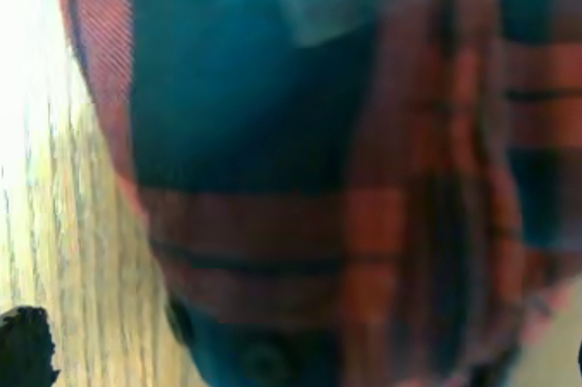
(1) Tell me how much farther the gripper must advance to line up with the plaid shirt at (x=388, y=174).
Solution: Around 0.028 meters.
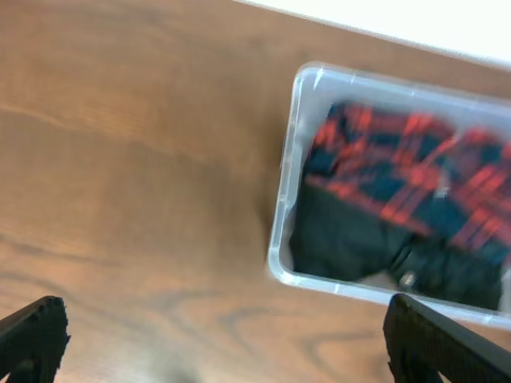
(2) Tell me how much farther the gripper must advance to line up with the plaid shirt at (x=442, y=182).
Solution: Around 0.319 meters.
